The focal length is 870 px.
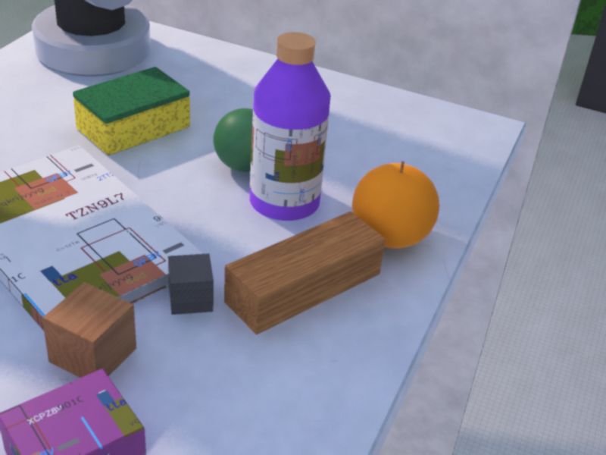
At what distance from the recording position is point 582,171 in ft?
7.846

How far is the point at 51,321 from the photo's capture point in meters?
0.569

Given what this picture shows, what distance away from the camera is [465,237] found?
2.430 feet

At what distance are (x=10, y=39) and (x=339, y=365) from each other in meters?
2.452

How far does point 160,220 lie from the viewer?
2.320 feet

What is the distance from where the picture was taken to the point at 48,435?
505mm

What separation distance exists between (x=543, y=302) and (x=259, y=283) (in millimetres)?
1455

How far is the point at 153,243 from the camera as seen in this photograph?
0.683m

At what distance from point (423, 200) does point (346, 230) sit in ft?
0.216

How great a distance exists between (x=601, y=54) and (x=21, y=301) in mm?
2282

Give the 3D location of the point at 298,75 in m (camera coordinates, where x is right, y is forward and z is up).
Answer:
(-0.004, 0.673, 0.117)

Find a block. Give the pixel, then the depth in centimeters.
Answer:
(302,271), 63.4 centimeters

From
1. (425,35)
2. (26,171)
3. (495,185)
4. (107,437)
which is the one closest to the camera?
(107,437)

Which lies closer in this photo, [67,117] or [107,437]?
[107,437]

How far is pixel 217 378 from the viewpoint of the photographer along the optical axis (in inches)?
23.45

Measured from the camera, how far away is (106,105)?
2.596ft

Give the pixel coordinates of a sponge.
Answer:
[132, 110]

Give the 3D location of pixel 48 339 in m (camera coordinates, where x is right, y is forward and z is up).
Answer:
(-0.169, 0.581, -0.074)

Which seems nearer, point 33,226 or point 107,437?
point 107,437
